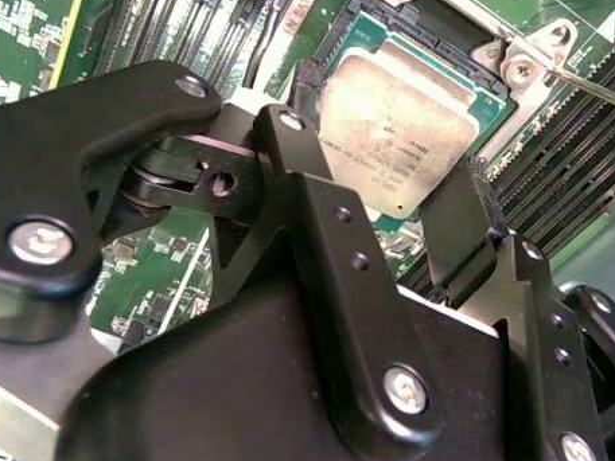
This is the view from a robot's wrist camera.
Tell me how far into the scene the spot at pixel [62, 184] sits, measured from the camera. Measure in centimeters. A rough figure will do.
About 7 centimeters from the camera.
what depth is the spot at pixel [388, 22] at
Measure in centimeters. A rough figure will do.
Somewhere near 14 centimeters.
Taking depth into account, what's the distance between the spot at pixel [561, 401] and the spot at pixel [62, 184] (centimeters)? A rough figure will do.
The distance is about 8 centimeters.
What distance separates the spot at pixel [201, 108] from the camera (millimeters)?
Looks like 106 millimeters.
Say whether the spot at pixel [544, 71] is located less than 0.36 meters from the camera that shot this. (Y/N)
Y
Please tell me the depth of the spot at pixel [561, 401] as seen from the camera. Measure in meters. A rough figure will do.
It's 0.08 meters away.
